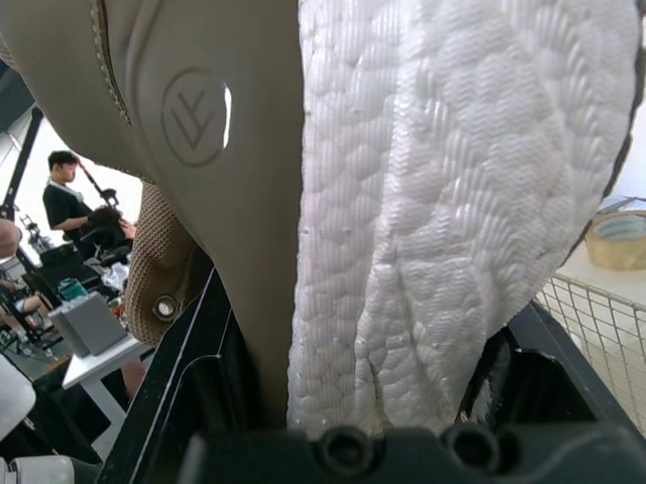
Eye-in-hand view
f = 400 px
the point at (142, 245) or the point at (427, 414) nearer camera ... the point at (427, 414)
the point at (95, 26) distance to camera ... 68 millimetres
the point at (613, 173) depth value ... 69 millimetres
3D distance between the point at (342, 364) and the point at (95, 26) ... 71 millimetres
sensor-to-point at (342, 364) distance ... 62 millimetres
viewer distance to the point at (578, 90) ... 64 millimetres
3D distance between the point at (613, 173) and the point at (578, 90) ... 17 millimetres
